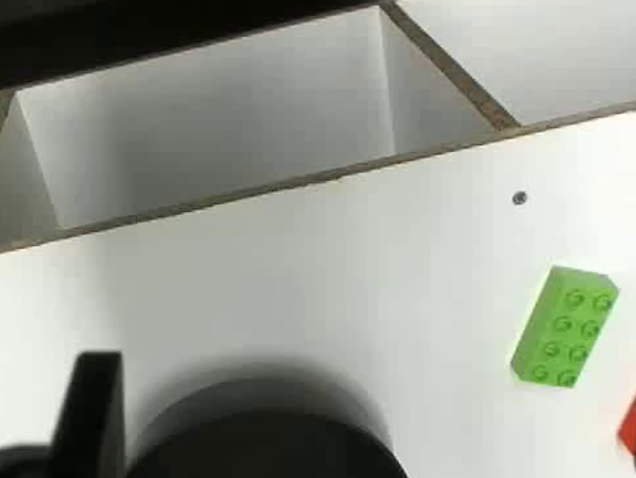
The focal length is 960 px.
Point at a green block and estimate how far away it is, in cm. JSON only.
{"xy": [575, 299], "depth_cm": 51.7}
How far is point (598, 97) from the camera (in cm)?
77.8
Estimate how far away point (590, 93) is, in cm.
77.6
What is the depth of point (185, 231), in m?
0.494
